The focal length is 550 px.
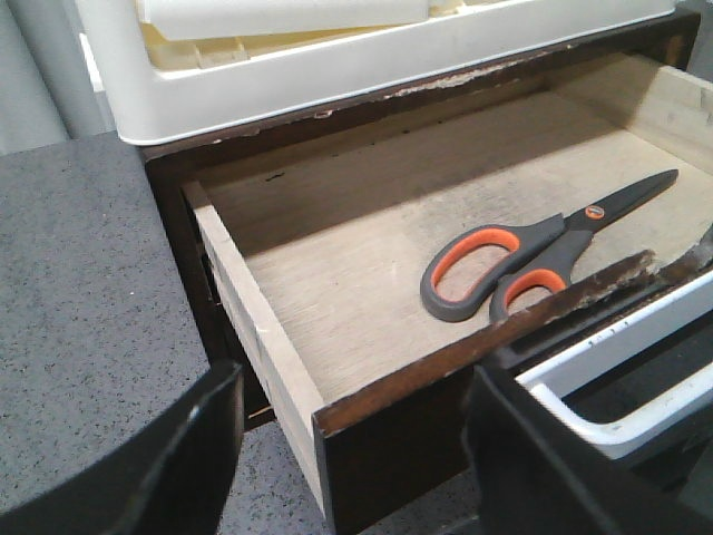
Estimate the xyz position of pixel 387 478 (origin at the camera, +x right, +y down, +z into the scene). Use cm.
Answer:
(1.0, 7.8, 18.5)

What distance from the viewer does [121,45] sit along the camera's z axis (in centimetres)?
21.5

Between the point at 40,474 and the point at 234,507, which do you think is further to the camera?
the point at 40,474

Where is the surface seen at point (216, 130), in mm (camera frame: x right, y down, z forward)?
(-63, -51, 247)

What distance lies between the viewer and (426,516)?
317 mm

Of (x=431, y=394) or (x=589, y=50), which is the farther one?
(x=589, y=50)

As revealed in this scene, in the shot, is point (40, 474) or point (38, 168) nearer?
point (40, 474)

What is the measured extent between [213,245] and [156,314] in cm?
24.3

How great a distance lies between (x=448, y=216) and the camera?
34.8 centimetres

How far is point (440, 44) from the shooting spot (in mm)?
277

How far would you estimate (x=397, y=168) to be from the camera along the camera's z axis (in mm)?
386

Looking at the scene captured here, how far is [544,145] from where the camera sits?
398 millimetres

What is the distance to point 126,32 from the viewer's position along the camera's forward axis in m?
0.213

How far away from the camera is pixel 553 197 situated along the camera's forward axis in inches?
14.01

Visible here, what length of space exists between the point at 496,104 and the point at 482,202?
12.5cm

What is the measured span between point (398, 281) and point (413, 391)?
0.148m

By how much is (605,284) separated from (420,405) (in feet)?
0.261

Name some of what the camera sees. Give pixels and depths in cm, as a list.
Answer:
- drawer (446, 361): 17.1 cm
- white tray (335, 67): 25.8 cm
- scissors (524, 262): 30.6 cm
